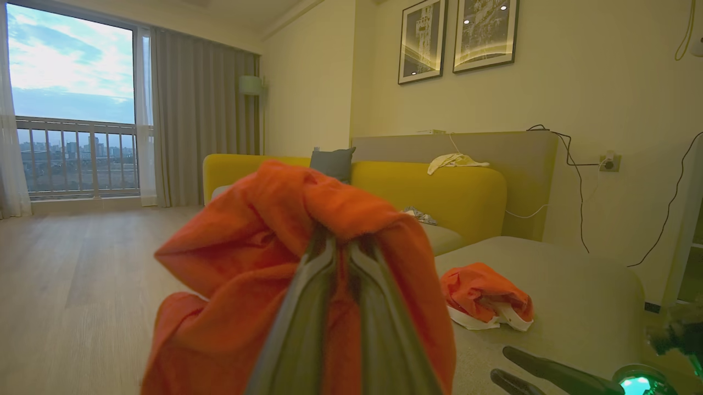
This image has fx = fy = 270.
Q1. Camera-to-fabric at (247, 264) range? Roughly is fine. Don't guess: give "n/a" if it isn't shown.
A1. 10 cm, roughly.

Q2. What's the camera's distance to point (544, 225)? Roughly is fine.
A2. About 157 cm.

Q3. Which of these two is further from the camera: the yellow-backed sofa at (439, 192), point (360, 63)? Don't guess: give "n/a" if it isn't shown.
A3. I'd go with point (360, 63).

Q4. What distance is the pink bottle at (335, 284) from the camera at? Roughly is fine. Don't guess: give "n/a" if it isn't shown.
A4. n/a

